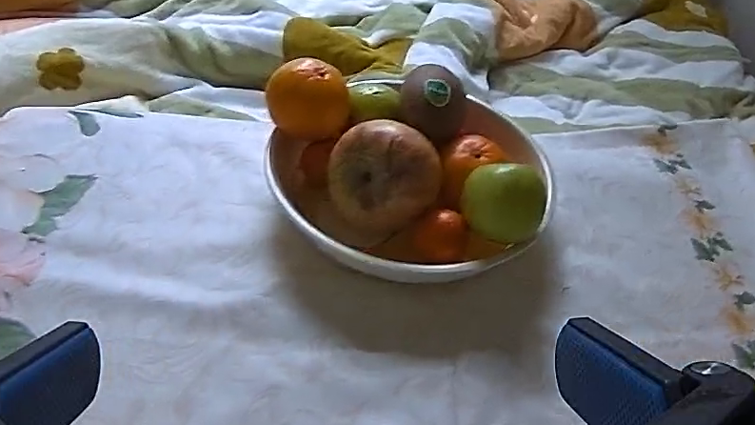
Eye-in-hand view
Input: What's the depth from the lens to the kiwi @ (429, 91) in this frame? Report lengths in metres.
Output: The depth is 0.47 metres.
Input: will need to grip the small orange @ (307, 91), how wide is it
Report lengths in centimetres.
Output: 5 centimetres, roughly.
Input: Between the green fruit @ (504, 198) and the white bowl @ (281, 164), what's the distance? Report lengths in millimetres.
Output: Somewhere around 150 millimetres.
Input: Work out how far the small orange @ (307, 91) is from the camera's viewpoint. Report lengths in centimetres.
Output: I'd say 46 centimetres.
